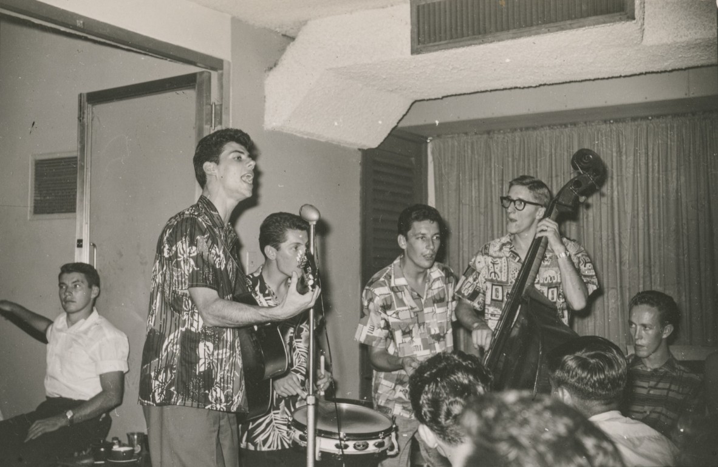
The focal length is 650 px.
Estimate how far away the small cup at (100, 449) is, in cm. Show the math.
Edge pixels: (104, 439), (104, 462)
Actual size ~ 13.8 cm
Apparent size = 462 - 439 = 23 px
Depth = focal length * actual size / apparent size = 650 * 13.8 / 23 = 390.0 cm
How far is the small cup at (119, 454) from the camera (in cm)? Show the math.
Edge pixels: (109, 453), (134, 453)
Actual size ~ 15.3 cm
Apparent size = 134 - 109 = 25 px
Depth = focal length * actual size / apparent size = 650 * 15.3 / 25 = 397.8 cm
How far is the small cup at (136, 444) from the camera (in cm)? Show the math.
Edge pixels: (136, 431), (136, 453)
Actual size ~ 14.0 cm
Apparent size = 453 - 431 = 22 px
Depth = focal length * actual size / apparent size = 650 * 14.0 / 22 = 413.6 cm
